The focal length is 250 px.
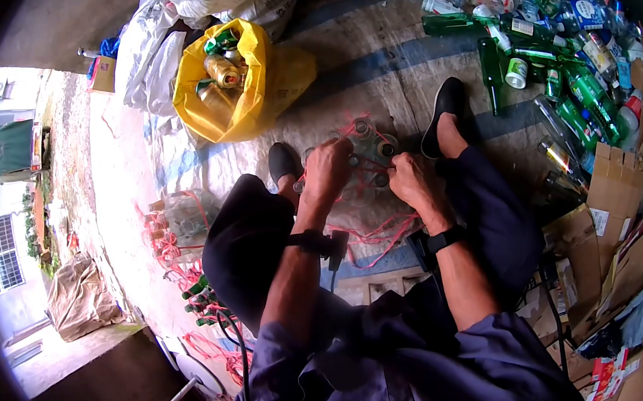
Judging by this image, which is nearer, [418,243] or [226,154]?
[418,243]

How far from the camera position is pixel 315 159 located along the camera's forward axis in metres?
0.428

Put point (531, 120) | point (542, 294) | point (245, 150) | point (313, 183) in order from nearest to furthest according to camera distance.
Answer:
point (313, 183), point (542, 294), point (531, 120), point (245, 150)

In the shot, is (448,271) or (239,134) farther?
(239,134)

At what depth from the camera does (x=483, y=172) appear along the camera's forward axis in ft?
1.296

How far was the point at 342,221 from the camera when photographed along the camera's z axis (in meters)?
0.772

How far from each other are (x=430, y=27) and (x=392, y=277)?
2.705 feet

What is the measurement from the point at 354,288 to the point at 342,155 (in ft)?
1.757

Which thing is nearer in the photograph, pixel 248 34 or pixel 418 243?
pixel 418 243

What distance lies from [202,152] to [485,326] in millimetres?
1017

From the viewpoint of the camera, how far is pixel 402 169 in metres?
0.396

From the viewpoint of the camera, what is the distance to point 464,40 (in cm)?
57.8

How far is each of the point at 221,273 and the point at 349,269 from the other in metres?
0.533

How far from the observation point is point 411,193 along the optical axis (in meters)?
0.373

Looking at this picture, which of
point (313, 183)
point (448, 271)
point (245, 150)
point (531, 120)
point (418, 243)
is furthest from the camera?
point (245, 150)

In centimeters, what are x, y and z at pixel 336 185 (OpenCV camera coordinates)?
(2.6, -2.5, 42.5)

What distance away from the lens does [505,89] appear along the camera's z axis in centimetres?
55.6

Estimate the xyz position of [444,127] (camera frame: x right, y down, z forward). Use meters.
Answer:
(0.319, -0.192, 0.574)

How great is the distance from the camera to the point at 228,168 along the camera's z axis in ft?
2.898

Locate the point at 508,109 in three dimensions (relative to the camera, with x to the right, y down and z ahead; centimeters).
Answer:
(58.9, -29.5, 58.7)

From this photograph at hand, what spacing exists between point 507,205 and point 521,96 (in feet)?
1.795

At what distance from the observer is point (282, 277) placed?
0.355 metres

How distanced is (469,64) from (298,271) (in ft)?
2.514
